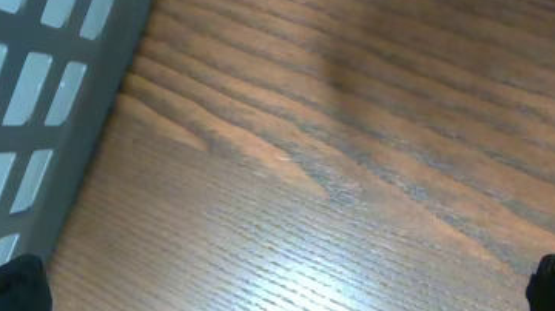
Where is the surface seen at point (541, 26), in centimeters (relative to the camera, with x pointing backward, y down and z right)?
(-19.4, -5.1, 10.6)

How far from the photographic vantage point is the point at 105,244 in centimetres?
24.1

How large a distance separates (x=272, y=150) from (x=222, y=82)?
39 mm

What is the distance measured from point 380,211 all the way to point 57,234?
151mm

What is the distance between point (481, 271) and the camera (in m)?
0.201

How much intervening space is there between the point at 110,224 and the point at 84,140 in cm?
4.3

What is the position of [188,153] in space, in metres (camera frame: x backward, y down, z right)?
(-0.231, -0.001, -0.040)

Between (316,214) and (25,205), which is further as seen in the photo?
(316,214)

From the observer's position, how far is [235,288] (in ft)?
0.739

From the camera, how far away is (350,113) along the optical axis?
213 millimetres

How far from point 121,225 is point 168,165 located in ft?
0.121

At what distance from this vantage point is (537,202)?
196 mm

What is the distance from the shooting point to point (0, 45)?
0.463ft

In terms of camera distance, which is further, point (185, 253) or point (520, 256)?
point (185, 253)

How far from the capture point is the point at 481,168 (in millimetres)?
200

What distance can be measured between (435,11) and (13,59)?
15.9 centimetres

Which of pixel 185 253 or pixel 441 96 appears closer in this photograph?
pixel 441 96

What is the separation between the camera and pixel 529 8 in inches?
7.66

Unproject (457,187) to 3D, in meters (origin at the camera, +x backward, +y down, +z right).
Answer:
(-0.203, 0.012, 0.073)

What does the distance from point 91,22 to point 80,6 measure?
11 millimetres

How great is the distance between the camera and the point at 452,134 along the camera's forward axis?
0.203m
